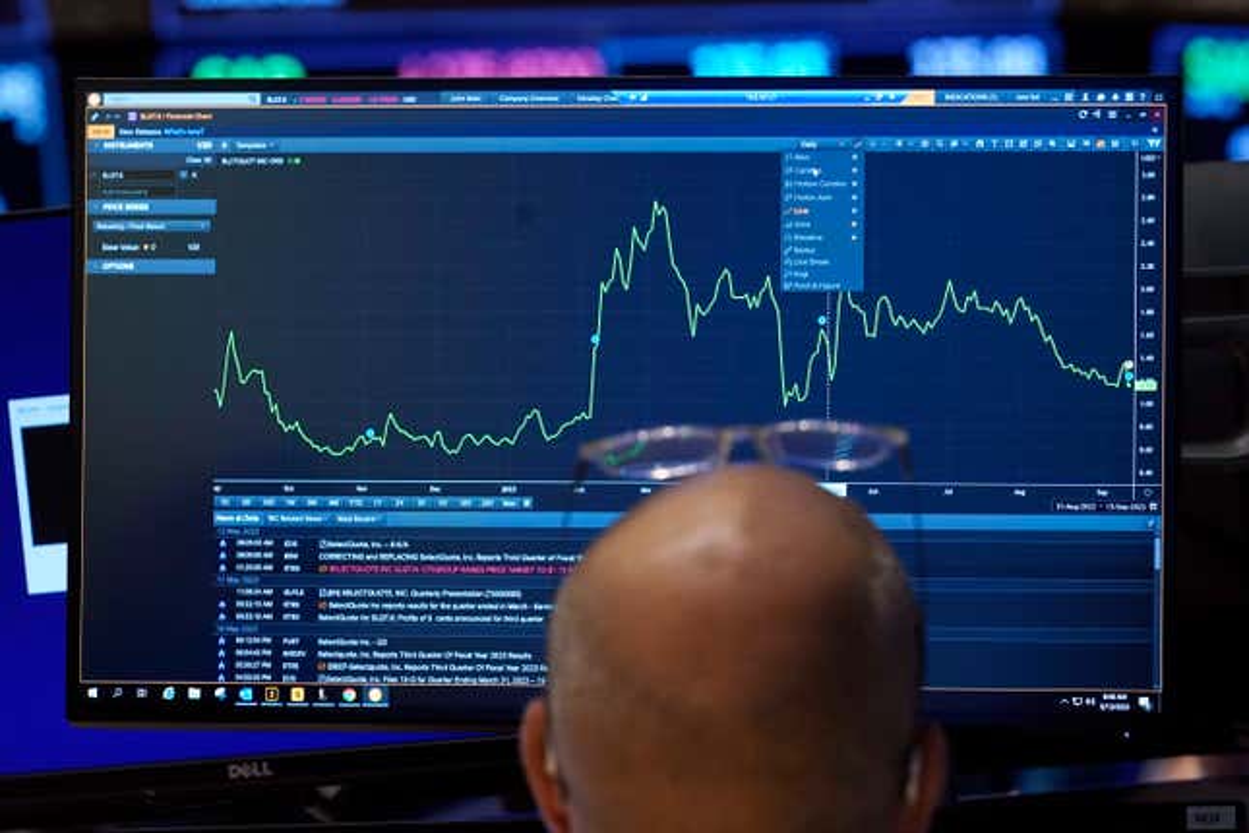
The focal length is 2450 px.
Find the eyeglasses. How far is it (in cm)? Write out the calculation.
Position in the image: (765, 442)
Endpoints: (579, 454), (909, 442)
Size in the image = √((909 − 579)² + (454 − 442)²) = 330 px
Real size ≈ 13.9 cm
Depth = focal length × real size ÷ size in the image = 2450 × 13.9 ÷ 330 = 103.2 cm
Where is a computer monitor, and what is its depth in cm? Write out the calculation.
Position in the image: (581, 305)
Endpoints: (78, 398), (1170, 336)
Size in the image = √((1170 − 78)² + (398 − 336)²) = 1094 px
Real size ≈ 54.5 cm
Depth = focal length × real size ÷ size in the image = 2450 × 54.5 ÷ 1094 = 122.1 cm
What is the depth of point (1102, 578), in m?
1.21
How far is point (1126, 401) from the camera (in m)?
1.21
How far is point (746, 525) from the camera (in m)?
0.82
